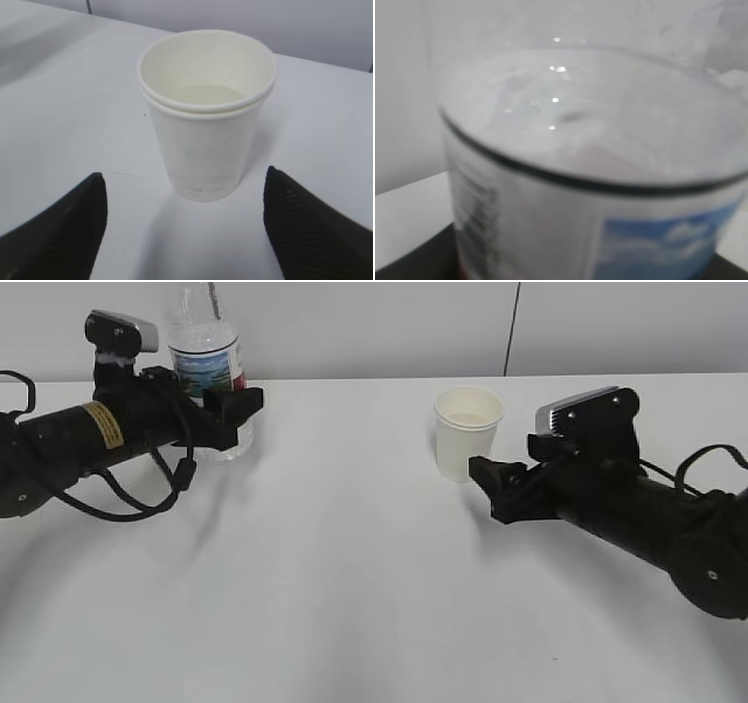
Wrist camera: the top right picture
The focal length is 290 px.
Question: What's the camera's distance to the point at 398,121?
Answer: The depth is 26.8 cm.

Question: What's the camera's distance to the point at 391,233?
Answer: The depth is 21.4 cm.

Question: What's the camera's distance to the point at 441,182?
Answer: The depth is 27.0 cm.

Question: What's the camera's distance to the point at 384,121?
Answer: The depth is 26.1 cm.

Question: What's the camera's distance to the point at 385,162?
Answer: The depth is 26.9 cm.

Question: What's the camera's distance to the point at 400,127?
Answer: The depth is 27.2 cm.

